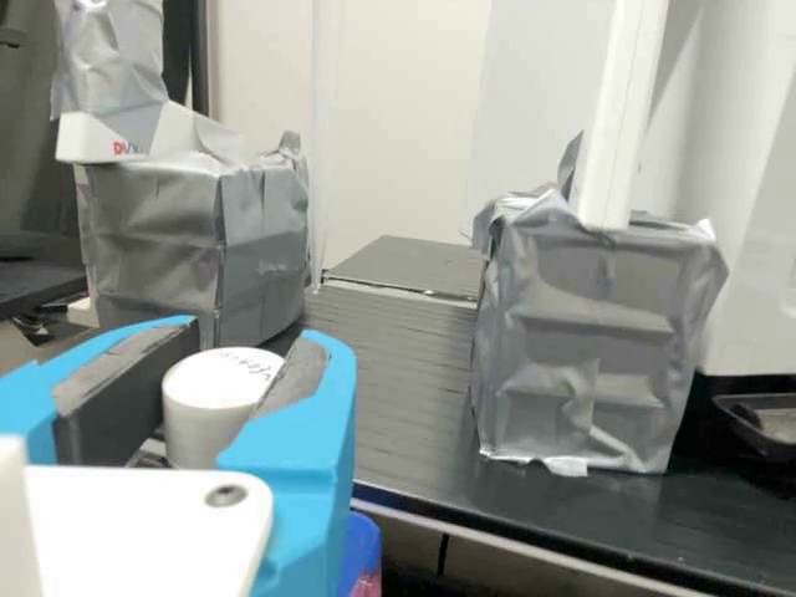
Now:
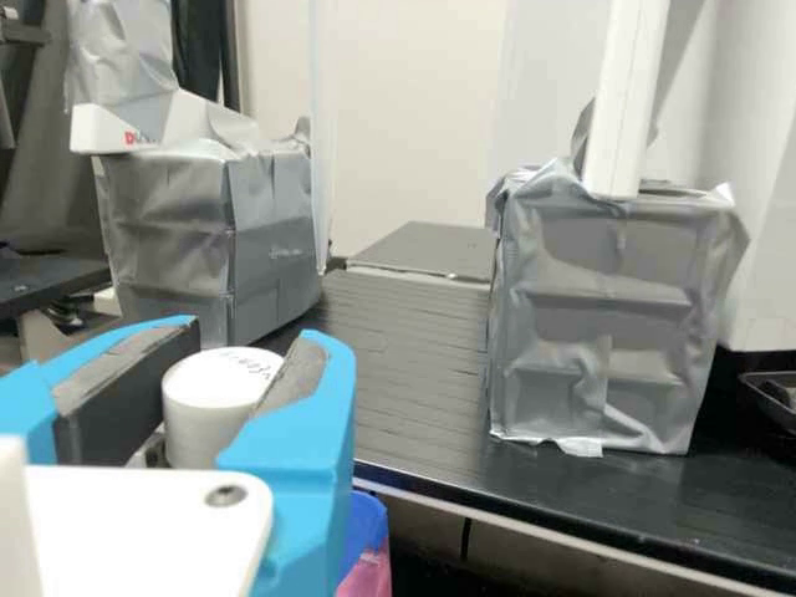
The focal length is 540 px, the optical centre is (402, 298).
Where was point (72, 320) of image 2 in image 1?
[38, 330]
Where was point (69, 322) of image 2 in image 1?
[35, 332]
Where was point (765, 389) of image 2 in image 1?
[737, 412]
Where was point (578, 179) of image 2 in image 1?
[573, 210]
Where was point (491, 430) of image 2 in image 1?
[481, 450]
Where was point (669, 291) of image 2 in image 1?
[654, 319]
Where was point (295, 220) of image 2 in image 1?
[283, 236]
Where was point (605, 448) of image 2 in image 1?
[589, 467]
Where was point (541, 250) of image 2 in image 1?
[536, 276]
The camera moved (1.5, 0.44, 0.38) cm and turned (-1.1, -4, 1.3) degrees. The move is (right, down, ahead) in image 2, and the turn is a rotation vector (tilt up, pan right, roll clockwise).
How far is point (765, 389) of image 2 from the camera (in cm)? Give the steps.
In image 1: (737, 412)
Lens distortion: small
Corrected for the turn = (737, 412) rotated by (1.1, 4, -1.3) degrees = (793, 398)
Disparity in x = 793 - 765 = 28 px
Pixels from centre = 793 - 402 = 391 px
Depth = (focal length * move right - pixels from centre * move ahead) / disparity = (540 * 1.5 - 391 * 0.38) / 28 = (810 - 148.58) / 28 = 661.42 / 28 = 23.6 cm
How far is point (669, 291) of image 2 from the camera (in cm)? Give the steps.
In image 1: (654, 319)
Lens distortion: small
Corrected for the turn = (654, 319) rotated by (1.1, 4, -1.3) degrees = (702, 303)
Disparity in x = 702 - 669 = 33 px
Pixels from centre = 702 - 402 = 300 px
Depth = (focal length * move right - pixels from centre * move ahead) / disparity = (540 * 1.5 - 300 * 0.38) / 33 = (810 - 114) / 33 = 696 / 33 = 21.1 cm
